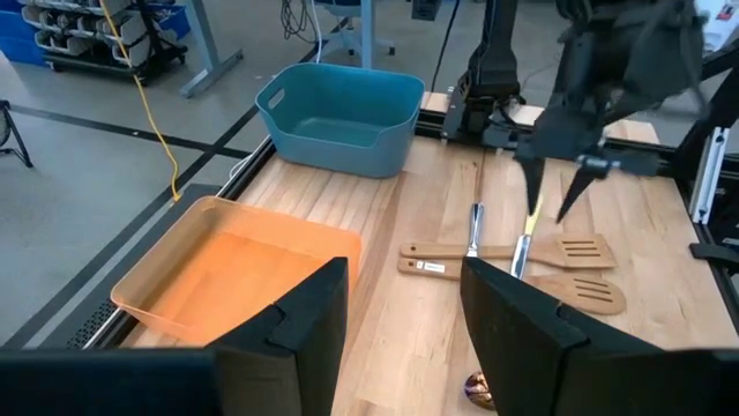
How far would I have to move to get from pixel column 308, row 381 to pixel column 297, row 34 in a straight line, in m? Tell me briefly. About 3.66 metres apart.
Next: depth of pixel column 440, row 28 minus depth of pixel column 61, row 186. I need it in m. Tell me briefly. Roughly 1.44 metres farther from the camera.
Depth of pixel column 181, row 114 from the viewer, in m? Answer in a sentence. The camera is 2.42 metres from pixel column 181, row 114.
